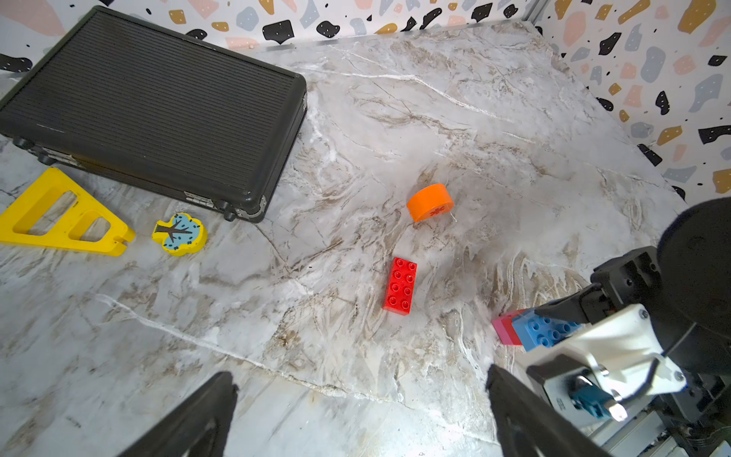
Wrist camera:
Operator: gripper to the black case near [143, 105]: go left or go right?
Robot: left
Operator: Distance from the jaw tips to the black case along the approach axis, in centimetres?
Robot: 28.3
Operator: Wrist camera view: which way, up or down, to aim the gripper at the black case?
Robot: up
